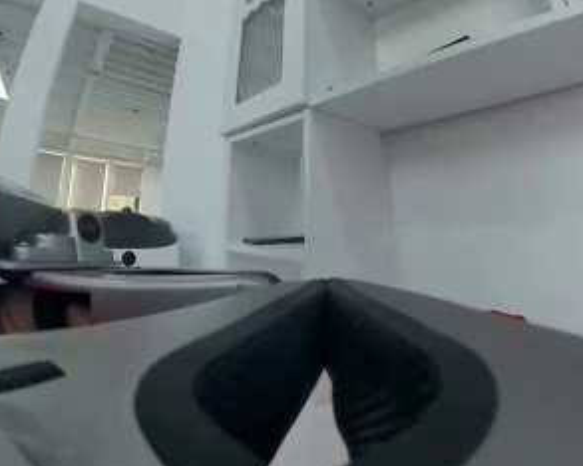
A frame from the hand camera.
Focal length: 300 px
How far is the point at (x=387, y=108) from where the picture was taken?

455 mm.

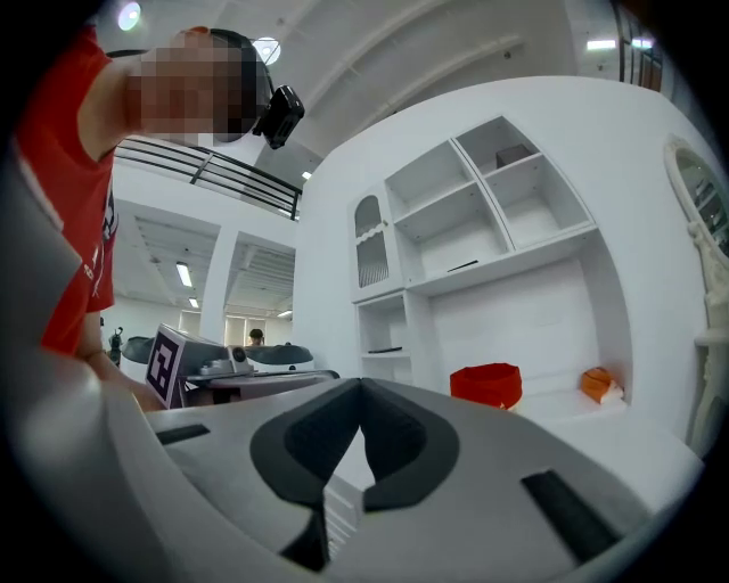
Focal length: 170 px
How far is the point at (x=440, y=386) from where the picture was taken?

677 mm.

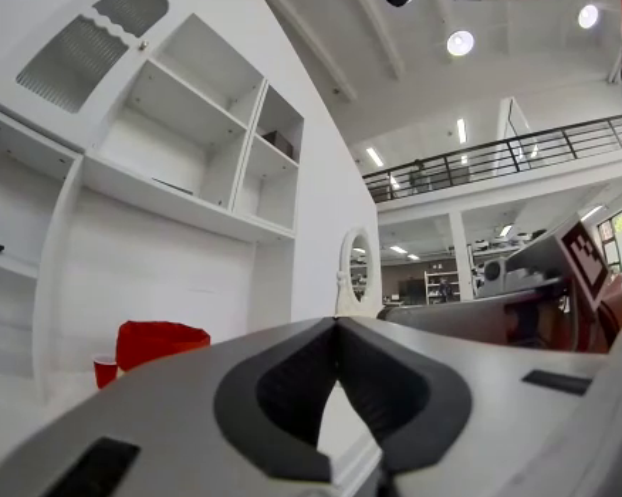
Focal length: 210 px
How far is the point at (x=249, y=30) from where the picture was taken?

948 mm.

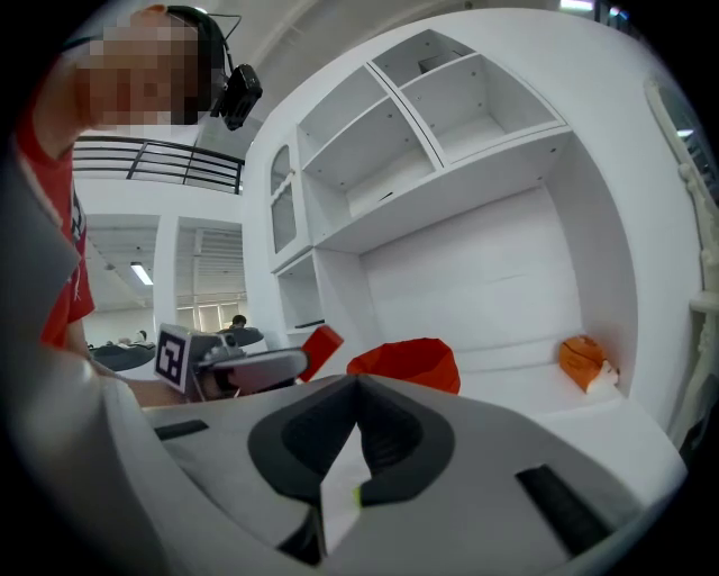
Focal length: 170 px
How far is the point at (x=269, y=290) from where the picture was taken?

1247 mm.

